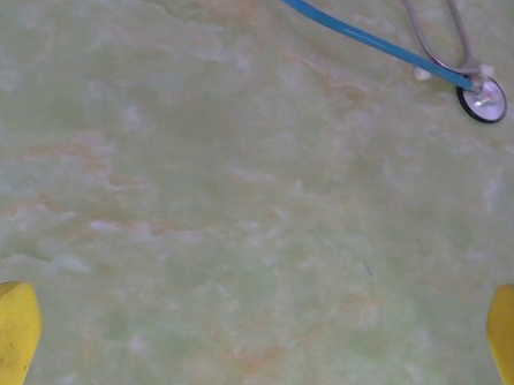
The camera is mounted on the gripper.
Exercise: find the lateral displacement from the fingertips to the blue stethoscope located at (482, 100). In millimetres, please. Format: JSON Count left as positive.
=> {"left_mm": -176}
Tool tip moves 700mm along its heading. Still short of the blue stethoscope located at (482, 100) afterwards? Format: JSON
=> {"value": false}
